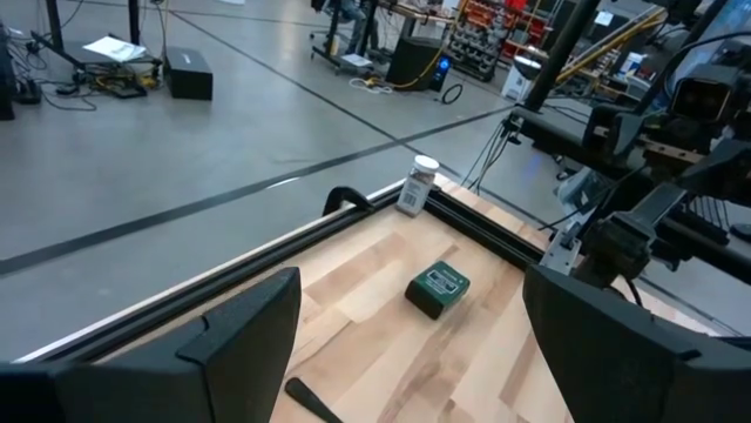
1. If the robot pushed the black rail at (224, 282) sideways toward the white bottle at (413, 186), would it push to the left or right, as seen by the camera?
right
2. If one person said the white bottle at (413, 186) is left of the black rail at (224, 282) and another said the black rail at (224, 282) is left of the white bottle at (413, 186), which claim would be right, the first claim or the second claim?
the second claim
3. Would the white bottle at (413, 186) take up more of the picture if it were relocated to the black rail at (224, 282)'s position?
yes
